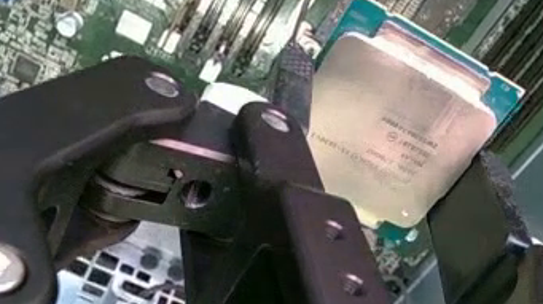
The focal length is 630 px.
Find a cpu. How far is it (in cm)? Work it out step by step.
Location: (402, 124)
Endpoints: (312, 76), (465, 168)
Size in pixels = √((465 − 312)² + (168 − 76)²) = 179 px
True size ≈ 4.2 cm
Depth = focal length × true size / size in pixels = 630 × 4.2 / 179 = 14.8 cm
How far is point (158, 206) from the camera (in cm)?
10.2
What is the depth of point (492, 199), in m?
0.14
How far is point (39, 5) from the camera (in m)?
0.27
